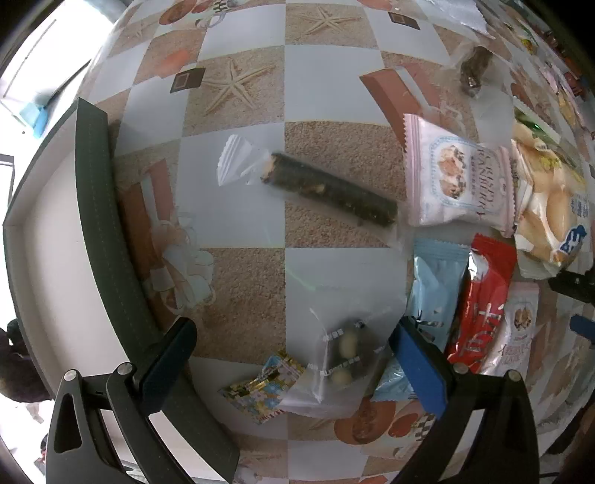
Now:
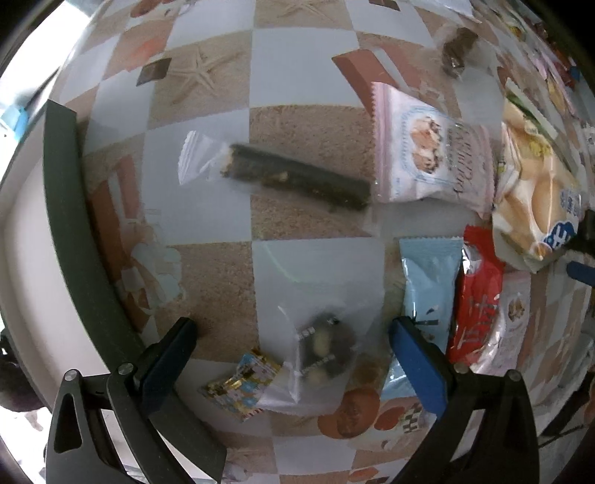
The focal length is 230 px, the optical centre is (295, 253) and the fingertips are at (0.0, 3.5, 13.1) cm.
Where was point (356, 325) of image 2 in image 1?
[380, 329]
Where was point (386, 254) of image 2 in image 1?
[408, 265]
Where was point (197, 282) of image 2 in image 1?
[228, 285]
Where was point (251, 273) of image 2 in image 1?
[283, 278]
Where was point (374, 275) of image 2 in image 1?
[397, 284]
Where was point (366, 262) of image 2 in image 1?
[390, 272]
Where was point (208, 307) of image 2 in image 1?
[237, 309]
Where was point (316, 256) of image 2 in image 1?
[345, 264]
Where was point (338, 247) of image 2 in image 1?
[365, 257]
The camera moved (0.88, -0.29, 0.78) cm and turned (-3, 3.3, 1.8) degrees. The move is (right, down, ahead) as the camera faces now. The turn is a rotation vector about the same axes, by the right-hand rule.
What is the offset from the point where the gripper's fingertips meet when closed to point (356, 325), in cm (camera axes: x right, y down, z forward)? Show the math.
In image 1: (380, 329)
Lens distortion: too large to triangulate
Depth by eye ≈ 11.4 cm
Right of the camera ≈ 3.2 cm
Down from the camera ≈ 3.8 cm
Offset = (right, down, depth) − fingertips = (3.2, 3.8, 11.4) − (0.0, 3.5, 13.1) = (3.2, 0.3, -1.7) cm
Between the fingers? maybe
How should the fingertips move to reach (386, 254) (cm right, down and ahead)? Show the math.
In image 1: (408, 265)
Lens distortion: small
Corrected for the turn = (408, 265) rotated by (3, -3.3, -1.8) degrees = (392, 250)
Shift in x = 392 − 386 = 6 px, too small to triangulate
Depth by eye ≈ 11.1 cm
Right of the camera ≈ 4.7 cm
Down from the camera ≈ 0.0 cm
Offset = (right, down, depth) − fingertips = (4.7, 0.0, 11.1) − (0.0, 3.5, 13.1) = (4.7, -3.5, -2.0) cm
Between the fingers? no
